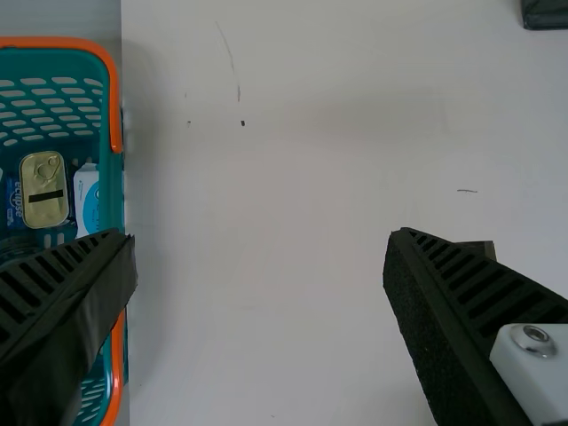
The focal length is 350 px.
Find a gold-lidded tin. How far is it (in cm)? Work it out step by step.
Position in the image: (42, 169)
Opposite edges: (41, 151), (47, 227)
Span in pixels = √((47 - 41)² + (227 - 151)²) = 76 px
True span ≈ 10.1 cm
Distance from the camera = focal length · true span / span in pixels = 350 · 10.1 / 76 = 46.5 cm
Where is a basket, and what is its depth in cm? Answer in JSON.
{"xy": [58, 80], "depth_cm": 37.9}
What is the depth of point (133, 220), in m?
0.35
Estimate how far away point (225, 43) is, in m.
0.40
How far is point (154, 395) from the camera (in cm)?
32.4
